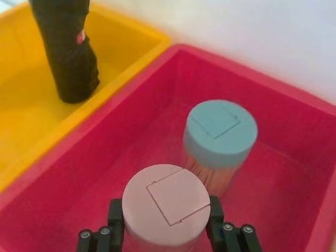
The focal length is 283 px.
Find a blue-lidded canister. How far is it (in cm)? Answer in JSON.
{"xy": [220, 133], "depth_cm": 19.2}
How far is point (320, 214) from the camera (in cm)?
17.2
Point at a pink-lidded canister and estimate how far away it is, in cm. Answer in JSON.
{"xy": [165, 205], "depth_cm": 15.7}
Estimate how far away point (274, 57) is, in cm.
25.8
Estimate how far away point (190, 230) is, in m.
0.150
